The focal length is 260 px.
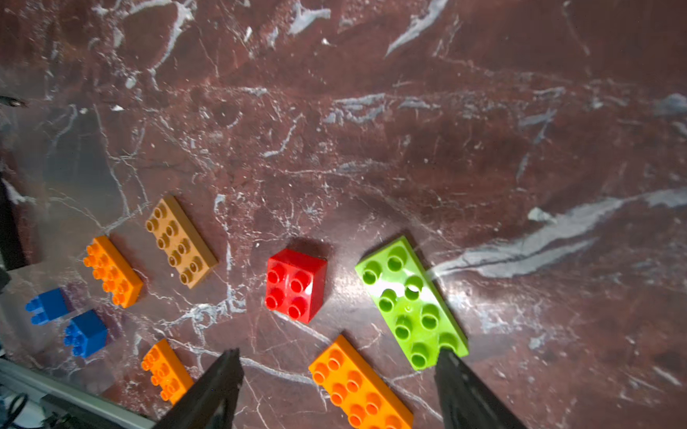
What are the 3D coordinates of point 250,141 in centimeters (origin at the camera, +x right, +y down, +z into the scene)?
(-6.1, -4.5, 17.1)

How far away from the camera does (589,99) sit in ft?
0.354

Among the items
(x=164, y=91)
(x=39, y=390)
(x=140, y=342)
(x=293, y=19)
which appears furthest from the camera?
(x=39, y=390)

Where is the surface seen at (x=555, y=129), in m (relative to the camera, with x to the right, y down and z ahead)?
(0.089, -0.034, 0.114)

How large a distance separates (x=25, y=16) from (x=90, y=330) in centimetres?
29.3

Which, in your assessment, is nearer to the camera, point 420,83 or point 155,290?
point 420,83

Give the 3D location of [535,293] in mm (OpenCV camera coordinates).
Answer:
(91, 35, 129)

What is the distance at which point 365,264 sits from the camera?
0.149 metres

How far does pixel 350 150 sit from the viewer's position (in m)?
0.148

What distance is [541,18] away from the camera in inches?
4.26

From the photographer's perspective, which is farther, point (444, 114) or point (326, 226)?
point (326, 226)

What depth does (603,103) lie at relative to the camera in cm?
10.7

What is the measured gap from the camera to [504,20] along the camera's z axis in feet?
0.369

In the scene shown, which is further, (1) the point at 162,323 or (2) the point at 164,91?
(1) the point at 162,323

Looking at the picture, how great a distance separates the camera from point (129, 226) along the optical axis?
0.237 meters

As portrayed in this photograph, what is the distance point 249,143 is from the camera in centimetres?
17.1

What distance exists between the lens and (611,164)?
0.110 metres

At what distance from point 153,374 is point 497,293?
305mm

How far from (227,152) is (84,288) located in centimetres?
26.8

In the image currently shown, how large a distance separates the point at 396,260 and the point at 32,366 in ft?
1.997

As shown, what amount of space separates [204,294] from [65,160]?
202 mm

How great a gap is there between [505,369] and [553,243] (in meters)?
0.067

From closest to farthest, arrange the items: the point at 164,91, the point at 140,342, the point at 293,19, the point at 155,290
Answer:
1. the point at 293,19
2. the point at 164,91
3. the point at 155,290
4. the point at 140,342
